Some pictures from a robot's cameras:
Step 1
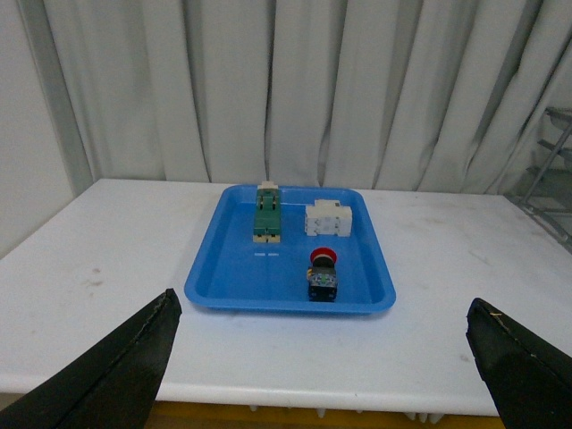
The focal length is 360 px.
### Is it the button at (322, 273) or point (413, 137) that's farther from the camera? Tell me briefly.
It would be point (413, 137).

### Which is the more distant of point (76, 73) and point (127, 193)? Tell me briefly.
Point (127, 193).

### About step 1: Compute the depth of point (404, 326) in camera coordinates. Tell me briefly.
About 44.3 cm.

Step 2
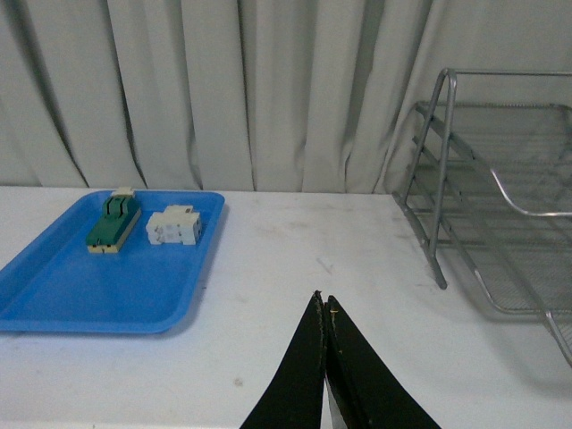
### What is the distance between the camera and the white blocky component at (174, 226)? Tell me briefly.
55.2 cm from the camera.

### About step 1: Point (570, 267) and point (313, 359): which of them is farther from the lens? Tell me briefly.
It would be point (570, 267).

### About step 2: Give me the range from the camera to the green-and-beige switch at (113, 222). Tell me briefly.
56.8 cm from the camera.

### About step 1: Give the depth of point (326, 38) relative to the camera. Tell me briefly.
About 57.6 cm from the camera.

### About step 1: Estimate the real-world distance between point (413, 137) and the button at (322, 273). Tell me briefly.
Roughly 36.3 cm.

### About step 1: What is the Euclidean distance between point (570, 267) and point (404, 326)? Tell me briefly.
Just about 32.7 cm.

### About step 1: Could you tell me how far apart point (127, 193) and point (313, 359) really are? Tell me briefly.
Roughly 51.9 cm.

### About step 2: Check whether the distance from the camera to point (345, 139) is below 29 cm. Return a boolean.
false

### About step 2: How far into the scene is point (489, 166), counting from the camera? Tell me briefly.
The camera is 38.6 cm from point (489, 166).

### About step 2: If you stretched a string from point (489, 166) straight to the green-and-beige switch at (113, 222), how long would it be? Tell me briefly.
I get 53.3 cm.

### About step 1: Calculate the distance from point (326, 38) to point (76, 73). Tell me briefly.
My estimate is 44.1 cm.

